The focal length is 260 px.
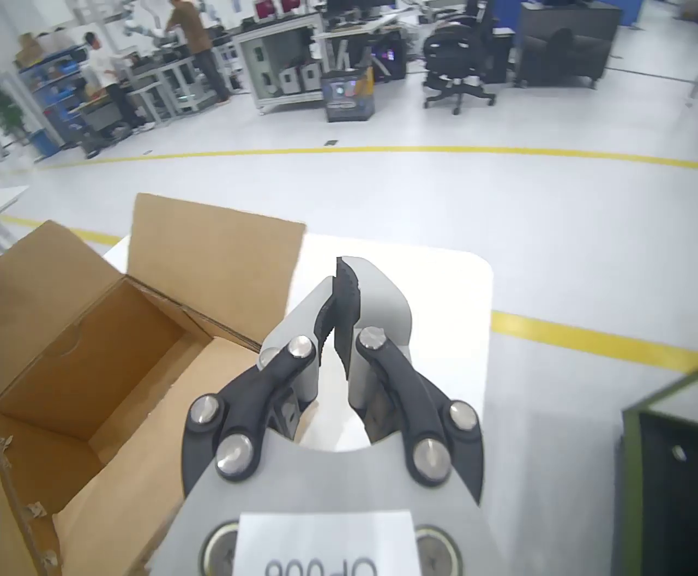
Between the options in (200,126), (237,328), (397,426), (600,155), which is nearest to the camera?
(397,426)

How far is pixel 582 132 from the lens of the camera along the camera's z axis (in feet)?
5.79

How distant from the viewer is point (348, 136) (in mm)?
2446

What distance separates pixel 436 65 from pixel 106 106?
16.315 feet

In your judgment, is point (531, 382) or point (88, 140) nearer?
point (531, 382)

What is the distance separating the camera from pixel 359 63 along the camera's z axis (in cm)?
279.7

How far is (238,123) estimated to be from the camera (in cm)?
342.7

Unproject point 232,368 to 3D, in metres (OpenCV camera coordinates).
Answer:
(-0.103, 0.085, 0.263)

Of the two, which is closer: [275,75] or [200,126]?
[275,75]

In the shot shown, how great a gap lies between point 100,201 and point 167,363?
326.9 cm

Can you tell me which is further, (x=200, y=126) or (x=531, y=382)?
(x=200, y=126)

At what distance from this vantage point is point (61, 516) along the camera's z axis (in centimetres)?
20.7

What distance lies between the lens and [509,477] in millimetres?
741

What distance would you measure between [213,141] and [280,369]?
3825 millimetres

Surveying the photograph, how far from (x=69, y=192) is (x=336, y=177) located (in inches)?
136.88

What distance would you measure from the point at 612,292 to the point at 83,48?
6993 millimetres

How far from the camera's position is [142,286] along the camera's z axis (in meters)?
0.36

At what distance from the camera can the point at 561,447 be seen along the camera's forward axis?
74.9 centimetres

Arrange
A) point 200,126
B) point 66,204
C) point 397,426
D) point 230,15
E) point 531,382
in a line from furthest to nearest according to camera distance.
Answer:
point 230,15
point 200,126
point 66,204
point 531,382
point 397,426

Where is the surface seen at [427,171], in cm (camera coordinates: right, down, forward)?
(65.3, -79.2, 181.2)

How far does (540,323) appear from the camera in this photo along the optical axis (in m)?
1.00

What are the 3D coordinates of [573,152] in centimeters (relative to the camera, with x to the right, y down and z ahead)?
(164.0, -90.0, 163.3)

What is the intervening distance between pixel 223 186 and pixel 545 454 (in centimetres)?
261.5
